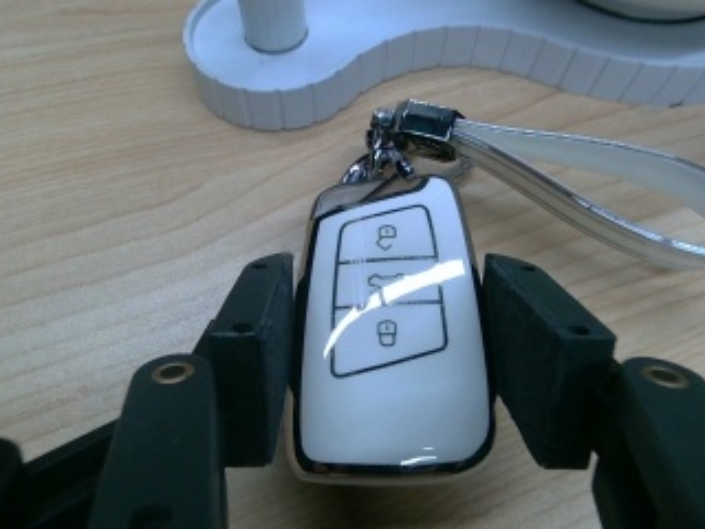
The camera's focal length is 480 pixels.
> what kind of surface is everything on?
Everything is on a light wood-grain surface.
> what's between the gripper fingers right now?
A white car key fob with shiny metallic trim is between the fingers.
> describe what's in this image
A black two-finger gripper is positioned around a white car key fob with a clear strap, on a light wood-grain surface with a pale, ridged-edge object behind it.
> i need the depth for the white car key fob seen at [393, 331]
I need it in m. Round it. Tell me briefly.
Around 0.10 metres.
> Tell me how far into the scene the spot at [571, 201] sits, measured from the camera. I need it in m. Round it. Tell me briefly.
Its depth is about 0.15 metres.
